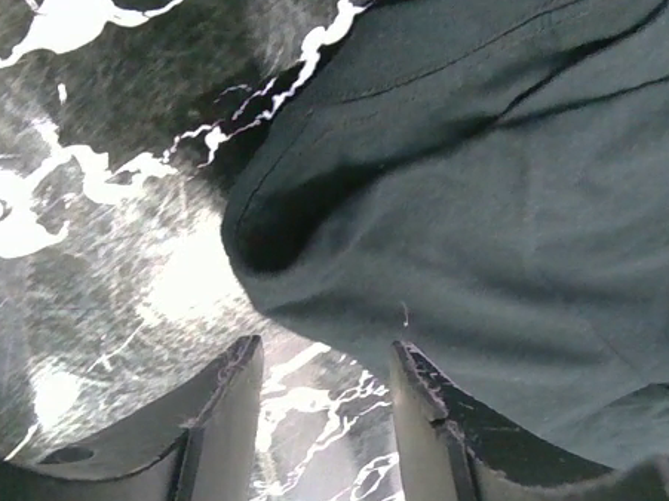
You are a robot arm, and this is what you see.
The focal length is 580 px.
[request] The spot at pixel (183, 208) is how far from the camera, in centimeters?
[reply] 17.1
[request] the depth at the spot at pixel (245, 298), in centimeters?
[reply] 20.2
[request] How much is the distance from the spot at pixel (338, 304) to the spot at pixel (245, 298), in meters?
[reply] 0.033
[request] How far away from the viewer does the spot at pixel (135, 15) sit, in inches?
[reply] 5.3
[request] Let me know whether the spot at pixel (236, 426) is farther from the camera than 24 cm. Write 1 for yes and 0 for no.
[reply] 0
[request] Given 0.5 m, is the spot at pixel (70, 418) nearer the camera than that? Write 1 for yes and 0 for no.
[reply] 1
